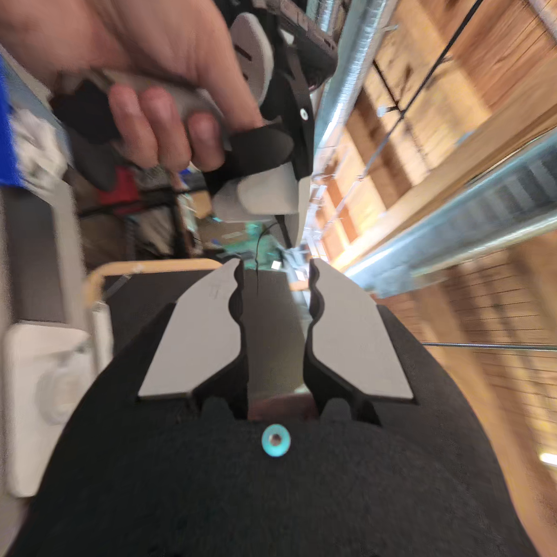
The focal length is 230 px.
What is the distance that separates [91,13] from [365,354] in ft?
0.566

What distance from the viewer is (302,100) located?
0.141 meters

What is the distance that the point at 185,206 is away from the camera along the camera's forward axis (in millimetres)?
2641

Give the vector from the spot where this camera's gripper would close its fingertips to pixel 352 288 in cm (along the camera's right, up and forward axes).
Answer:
(3.3, -1.4, -4.2)

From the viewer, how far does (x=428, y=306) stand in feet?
9.623

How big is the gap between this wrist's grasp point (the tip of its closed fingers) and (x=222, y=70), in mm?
101

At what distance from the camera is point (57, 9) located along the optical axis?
0.091m

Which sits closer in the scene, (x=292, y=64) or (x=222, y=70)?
(x=222, y=70)

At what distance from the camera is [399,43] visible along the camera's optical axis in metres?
2.623

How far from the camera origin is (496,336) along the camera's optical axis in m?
2.516

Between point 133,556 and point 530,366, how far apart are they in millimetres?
3419

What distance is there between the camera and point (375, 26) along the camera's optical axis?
223.0cm

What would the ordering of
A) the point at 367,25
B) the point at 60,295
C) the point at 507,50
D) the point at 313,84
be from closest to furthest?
1. the point at 313,84
2. the point at 60,295
3. the point at 507,50
4. the point at 367,25

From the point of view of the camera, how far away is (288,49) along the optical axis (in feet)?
0.447

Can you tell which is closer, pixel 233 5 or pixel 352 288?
pixel 352 288

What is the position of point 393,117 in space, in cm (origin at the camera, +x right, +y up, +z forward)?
(146.3, 205.4, 297.9)

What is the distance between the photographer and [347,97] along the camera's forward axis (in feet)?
9.626

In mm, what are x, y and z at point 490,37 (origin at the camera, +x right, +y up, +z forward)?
(1701, 1929, 1873)

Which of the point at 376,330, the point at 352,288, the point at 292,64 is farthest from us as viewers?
the point at 292,64

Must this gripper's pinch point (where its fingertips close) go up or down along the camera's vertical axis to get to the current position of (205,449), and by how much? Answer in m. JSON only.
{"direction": "down", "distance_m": 0.045}

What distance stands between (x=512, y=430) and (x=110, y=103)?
4073 millimetres

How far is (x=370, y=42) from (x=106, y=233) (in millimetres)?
3187

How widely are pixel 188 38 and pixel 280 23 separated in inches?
3.47

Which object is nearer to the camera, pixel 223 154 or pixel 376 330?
pixel 376 330

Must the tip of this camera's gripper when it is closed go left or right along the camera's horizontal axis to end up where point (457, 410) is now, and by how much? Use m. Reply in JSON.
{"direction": "right", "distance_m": 0.045}

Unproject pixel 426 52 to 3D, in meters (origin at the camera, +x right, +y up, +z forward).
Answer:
(1.353, 2.068, 2.134)

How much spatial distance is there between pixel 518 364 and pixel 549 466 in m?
1.056
